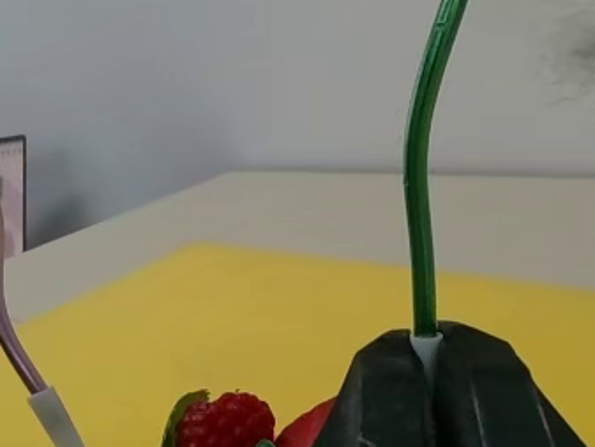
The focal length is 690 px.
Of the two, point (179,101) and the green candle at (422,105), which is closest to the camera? green candle at (422,105)
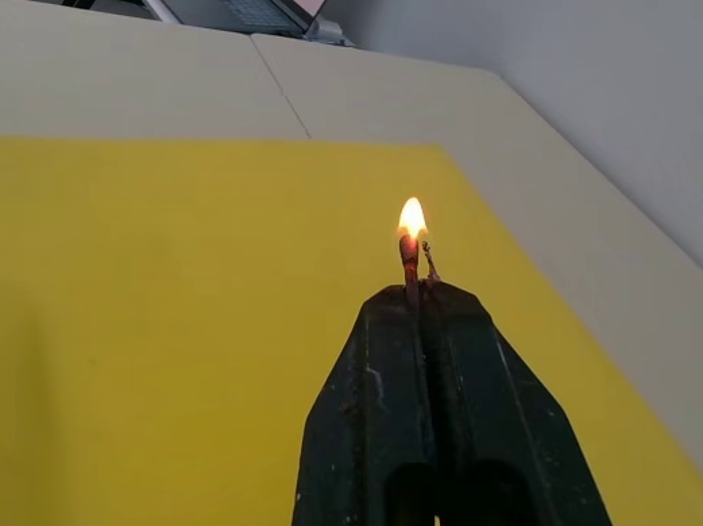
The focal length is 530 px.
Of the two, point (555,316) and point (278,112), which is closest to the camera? point (555,316)
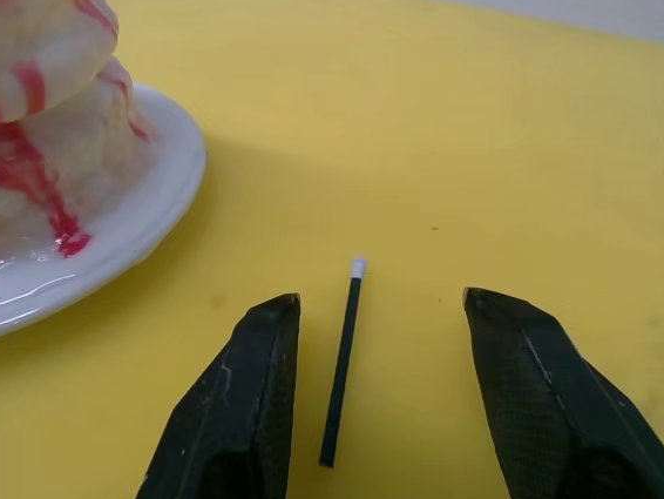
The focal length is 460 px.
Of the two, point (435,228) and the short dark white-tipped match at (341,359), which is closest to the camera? short dark white-tipped match at (341,359)
